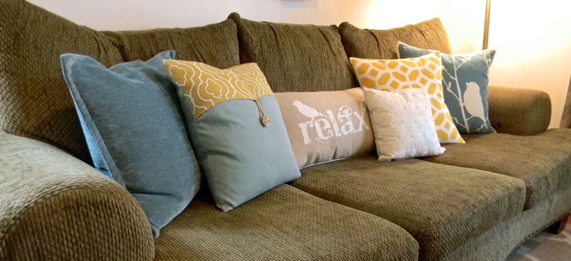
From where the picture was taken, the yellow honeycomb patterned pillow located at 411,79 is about 240cm away.
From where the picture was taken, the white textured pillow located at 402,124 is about 221cm away.
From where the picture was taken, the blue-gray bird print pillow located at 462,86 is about 256cm away.
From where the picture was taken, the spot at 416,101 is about 227cm away.
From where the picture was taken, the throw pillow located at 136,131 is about 163cm away.
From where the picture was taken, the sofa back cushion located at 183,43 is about 209cm away.
